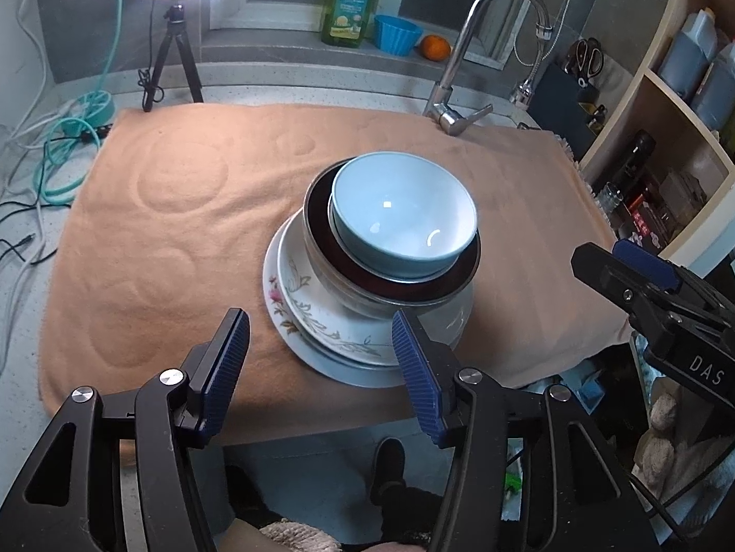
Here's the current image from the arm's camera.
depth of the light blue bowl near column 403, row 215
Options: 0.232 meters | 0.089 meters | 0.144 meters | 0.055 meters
0.232 meters
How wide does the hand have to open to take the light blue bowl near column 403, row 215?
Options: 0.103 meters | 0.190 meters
0.103 meters
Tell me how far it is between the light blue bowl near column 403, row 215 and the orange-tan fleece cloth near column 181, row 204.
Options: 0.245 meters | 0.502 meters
0.245 meters
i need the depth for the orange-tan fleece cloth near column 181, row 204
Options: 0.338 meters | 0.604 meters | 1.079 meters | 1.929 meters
0.338 meters
